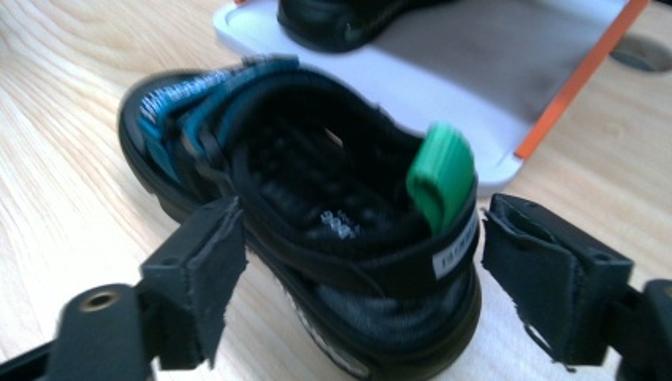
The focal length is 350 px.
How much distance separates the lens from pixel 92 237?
0.551ft

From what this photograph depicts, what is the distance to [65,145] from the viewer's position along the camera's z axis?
201 mm

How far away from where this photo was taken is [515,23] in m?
0.26

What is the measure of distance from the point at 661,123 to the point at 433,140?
0.23 m

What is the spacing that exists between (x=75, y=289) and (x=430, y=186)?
0.17 m

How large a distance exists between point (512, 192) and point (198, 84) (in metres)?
0.16

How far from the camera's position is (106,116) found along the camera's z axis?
0.21 m

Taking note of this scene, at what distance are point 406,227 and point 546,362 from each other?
0.11m

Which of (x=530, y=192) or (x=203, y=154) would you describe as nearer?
(x=203, y=154)

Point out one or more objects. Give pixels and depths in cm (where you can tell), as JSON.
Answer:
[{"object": "orange post", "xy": [584, 72], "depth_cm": 15.9}, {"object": "sandal", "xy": [317, 191]}]

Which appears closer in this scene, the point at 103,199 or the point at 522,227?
the point at 522,227

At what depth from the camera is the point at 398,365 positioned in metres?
0.12

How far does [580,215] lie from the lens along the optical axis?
0.18 meters

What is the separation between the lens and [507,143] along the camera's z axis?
18.6cm

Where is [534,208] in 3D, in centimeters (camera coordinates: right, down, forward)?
(5.0, 0.4, 8.5)

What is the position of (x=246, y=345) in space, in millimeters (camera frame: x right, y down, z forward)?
(-36, 63, 141)

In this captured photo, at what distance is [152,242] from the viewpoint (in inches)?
6.57

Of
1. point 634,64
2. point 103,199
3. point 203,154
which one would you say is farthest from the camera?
point 634,64
